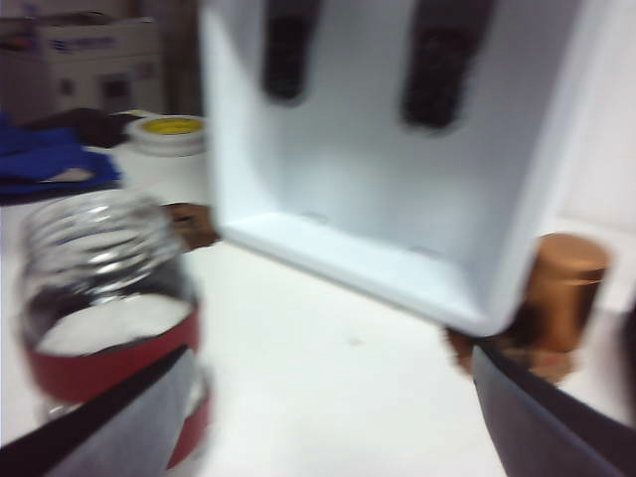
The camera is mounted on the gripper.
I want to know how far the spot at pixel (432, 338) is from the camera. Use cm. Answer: about 29.1 cm
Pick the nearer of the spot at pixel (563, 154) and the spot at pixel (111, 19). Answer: the spot at pixel (563, 154)
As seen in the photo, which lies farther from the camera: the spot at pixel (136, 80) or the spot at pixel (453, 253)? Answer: the spot at pixel (136, 80)
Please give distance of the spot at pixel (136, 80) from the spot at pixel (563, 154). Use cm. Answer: about 171.4 cm
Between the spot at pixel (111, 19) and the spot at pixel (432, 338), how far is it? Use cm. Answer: about 184.5 cm
